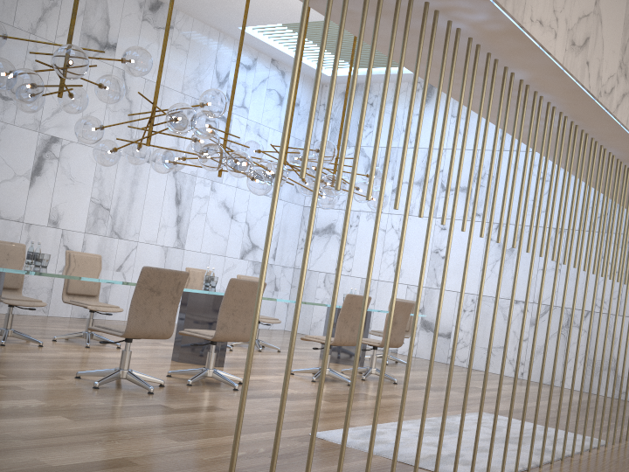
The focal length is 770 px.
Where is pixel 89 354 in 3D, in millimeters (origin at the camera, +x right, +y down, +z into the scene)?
(-2262, 1194, 7901)

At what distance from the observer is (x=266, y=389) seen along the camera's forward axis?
23.9 ft

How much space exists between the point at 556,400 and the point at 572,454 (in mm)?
4135

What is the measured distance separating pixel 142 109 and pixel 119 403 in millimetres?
7352

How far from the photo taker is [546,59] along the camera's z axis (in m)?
4.28

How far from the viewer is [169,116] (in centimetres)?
718

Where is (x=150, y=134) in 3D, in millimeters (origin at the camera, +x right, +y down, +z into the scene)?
(-1622, -1009, 7785)

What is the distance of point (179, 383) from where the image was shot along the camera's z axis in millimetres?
6906

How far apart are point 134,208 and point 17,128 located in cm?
226

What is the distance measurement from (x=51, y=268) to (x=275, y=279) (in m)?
8.37

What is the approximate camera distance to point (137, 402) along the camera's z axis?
5741 millimetres

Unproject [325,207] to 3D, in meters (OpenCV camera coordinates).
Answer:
(0.14, -0.35, 9.65)

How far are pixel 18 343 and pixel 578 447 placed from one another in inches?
216

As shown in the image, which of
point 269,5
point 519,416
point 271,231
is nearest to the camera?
point 271,231

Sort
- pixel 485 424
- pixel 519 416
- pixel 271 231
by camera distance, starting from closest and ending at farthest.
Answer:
pixel 271 231
pixel 485 424
pixel 519 416

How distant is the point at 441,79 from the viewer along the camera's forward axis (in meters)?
3.80

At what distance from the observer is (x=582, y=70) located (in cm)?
461

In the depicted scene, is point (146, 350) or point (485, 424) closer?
point (485, 424)

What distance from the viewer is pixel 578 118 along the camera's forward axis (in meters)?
5.43

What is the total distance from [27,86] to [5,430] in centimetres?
297

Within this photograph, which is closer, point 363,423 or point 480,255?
point 363,423

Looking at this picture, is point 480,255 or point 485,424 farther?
point 480,255

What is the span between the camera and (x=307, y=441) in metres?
5.22
